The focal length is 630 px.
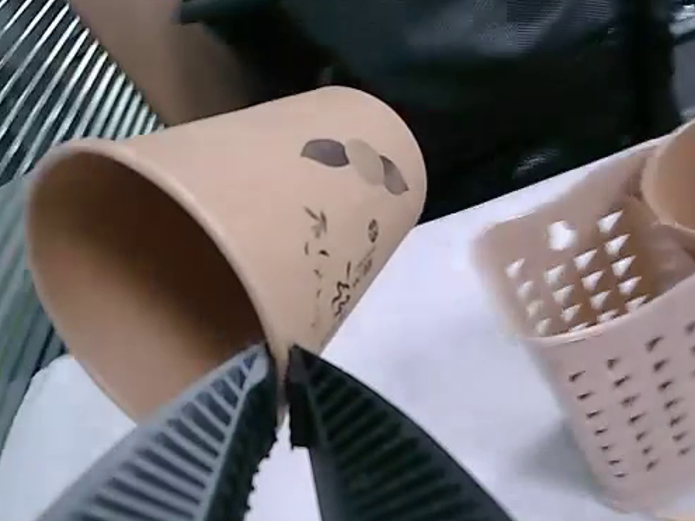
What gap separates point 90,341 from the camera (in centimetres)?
17.0

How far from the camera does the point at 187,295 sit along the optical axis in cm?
18.9

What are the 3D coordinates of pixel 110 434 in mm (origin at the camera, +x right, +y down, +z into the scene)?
(-204, 150, 541)

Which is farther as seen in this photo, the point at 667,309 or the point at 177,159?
the point at 667,309

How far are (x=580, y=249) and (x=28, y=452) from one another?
1.694ft

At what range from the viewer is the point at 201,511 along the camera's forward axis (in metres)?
0.086

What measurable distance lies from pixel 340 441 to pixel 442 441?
0.316 m

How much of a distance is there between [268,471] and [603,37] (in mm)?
561

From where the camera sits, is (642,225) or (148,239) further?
(642,225)

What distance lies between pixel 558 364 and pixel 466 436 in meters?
0.163

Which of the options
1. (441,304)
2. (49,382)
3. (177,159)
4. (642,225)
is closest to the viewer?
(177,159)

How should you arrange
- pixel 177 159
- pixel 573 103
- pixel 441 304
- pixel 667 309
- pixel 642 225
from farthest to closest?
pixel 573 103, pixel 441 304, pixel 642 225, pixel 667 309, pixel 177 159

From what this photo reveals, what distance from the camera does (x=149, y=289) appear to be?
0.183 m

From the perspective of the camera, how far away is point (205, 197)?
0.124 m

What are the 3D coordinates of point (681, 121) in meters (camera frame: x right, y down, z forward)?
(0.422, -0.176, 0.824)

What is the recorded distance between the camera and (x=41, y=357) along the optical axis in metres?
0.715

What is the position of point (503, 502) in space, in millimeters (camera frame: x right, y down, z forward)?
(87, 135, 364)

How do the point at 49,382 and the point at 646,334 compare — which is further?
the point at 49,382

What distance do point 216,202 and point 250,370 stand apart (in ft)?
0.110

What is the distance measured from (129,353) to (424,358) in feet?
0.980

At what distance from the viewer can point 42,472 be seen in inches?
21.57

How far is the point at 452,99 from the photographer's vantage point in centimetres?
72.2

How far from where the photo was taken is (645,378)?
0.257 meters
